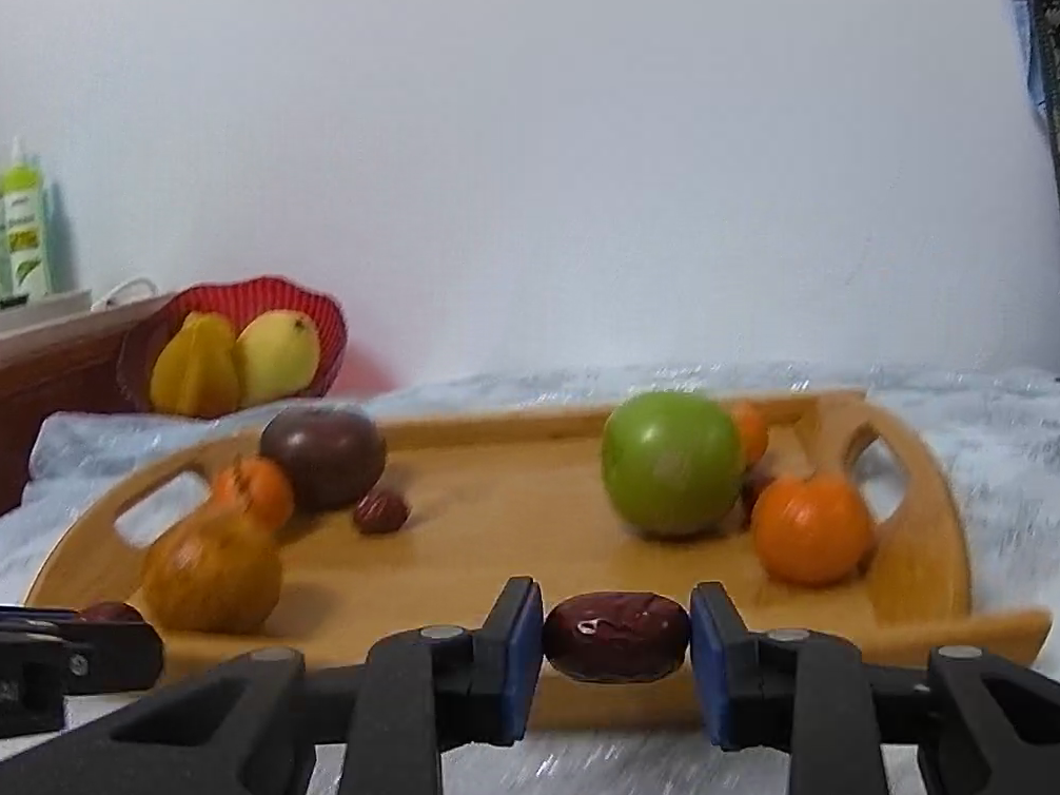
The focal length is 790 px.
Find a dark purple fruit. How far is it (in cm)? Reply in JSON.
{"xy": [600, 636], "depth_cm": 13.3}
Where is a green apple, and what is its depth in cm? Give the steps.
Position in the image: (669, 445)
Edge pixels: (673, 391), (673, 536)
Span in the image = 536 − 391 = 145 px
True span ≈ 5.5 cm
Distance = focal length × true span ÷ span in the image = 790 × 5.5 ÷ 145 = 30.0 cm
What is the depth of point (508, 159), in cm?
72.7
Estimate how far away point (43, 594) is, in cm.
24.7
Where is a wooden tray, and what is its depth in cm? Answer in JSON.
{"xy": [506, 492], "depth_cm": 37.5}
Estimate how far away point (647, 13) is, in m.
0.679
